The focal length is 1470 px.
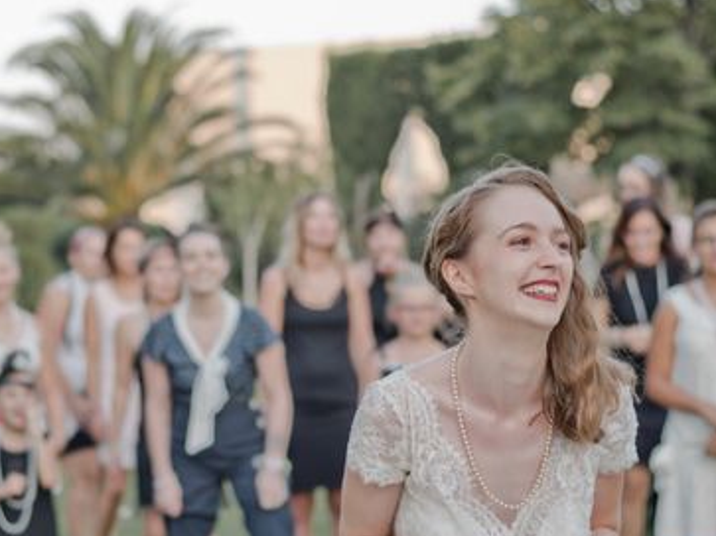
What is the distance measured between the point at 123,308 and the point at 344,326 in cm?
185

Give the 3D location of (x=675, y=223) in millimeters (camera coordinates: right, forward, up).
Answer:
(1792, 8416, 248)

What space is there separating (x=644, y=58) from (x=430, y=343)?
25431 millimetres

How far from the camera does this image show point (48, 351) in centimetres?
849

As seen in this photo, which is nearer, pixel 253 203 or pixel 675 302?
pixel 675 302

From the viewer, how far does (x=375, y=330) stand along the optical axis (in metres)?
8.39

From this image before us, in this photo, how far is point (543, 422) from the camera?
317cm

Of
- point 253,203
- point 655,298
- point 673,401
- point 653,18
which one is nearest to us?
point 673,401

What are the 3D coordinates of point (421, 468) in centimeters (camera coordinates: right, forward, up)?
(13, 307, -42)

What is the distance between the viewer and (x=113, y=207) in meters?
36.1

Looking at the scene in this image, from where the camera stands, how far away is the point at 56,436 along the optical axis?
6.68m

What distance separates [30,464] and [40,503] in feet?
0.59

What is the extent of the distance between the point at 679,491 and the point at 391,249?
8.22 ft

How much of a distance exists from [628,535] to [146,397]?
2.98 metres

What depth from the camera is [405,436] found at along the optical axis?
10.1 ft

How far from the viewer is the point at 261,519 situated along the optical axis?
6.58 m

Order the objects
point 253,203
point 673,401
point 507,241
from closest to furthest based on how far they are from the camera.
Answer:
point 507,241
point 673,401
point 253,203

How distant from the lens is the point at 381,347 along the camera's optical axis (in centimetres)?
823

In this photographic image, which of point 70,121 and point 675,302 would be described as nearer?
point 675,302

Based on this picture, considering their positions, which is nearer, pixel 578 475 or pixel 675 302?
pixel 578 475

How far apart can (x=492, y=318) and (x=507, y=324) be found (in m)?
0.04

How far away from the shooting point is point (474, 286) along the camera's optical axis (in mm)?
3133

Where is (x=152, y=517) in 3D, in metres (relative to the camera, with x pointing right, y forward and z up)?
(-1.12, 7.96, -1.37)
